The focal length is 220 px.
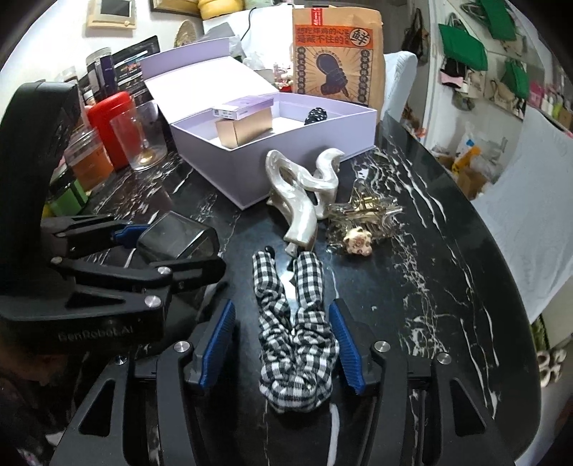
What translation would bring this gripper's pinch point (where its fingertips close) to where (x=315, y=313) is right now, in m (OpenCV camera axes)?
(0.016, -0.002, -0.023)

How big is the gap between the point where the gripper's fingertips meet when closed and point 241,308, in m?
0.027

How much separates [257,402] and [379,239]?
141 millimetres

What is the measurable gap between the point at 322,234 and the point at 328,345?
94 millimetres

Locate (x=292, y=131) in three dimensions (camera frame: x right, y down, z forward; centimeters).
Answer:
(1.0, -10.3, 18.3)

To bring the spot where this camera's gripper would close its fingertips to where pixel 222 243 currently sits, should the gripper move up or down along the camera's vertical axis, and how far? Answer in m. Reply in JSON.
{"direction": "up", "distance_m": 0.037}

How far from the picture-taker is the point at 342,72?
274 mm

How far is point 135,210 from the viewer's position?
0.226 m

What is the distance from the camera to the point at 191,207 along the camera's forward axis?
0.212 metres

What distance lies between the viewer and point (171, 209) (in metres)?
0.215

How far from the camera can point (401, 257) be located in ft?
0.486

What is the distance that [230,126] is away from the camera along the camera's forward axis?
26.9 cm

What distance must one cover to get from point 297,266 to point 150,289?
0.082 meters

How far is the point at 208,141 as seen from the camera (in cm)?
18.3

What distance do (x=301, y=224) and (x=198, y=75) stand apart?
0.441 metres

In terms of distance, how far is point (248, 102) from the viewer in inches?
10.71

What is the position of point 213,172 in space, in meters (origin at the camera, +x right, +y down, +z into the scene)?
(-0.072, -0.076, 0.217)

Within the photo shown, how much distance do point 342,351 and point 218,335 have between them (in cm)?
5.4

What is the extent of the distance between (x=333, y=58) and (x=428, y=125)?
1826 millimetres

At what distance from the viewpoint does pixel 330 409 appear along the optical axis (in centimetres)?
8.8

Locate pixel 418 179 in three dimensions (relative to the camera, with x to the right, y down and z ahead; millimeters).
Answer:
(165, -79, 221)

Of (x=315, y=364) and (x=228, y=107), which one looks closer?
(x=315, y=364)

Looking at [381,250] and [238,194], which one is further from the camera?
[238,194]

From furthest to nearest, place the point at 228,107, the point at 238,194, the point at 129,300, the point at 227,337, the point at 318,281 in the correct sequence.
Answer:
1. the point at 228,107
2. the point at 238,194
3. the point at 318,281
4. the point at 227,337
5. the point at 129,300

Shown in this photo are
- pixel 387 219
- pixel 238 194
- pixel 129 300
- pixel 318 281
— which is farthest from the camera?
pixel 238 194

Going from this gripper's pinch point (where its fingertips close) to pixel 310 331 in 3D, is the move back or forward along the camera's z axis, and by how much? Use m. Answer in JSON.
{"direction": "back", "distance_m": 0.031}

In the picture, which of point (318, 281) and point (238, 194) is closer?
point (318, 281)
